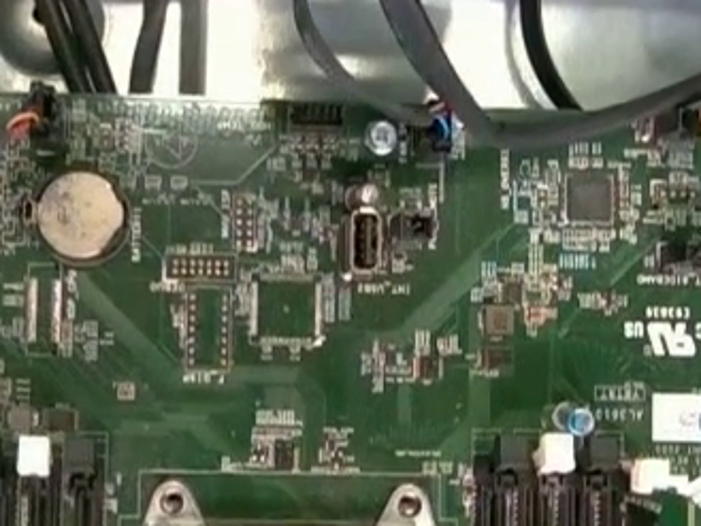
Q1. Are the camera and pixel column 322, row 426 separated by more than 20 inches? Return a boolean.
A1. False

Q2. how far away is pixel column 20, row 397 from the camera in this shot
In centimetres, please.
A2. Roughly 18.8 centimetres from the viewpoint.

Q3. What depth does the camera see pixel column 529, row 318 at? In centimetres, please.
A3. I'd estimate 21.0 centimetres.

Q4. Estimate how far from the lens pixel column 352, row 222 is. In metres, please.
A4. Estimated at 0.192 metres.

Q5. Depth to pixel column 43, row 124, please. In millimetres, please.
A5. Roughly 180 millimetres from the viewpoint.

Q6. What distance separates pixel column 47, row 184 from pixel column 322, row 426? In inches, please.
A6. They're about 3.4 inches apart.

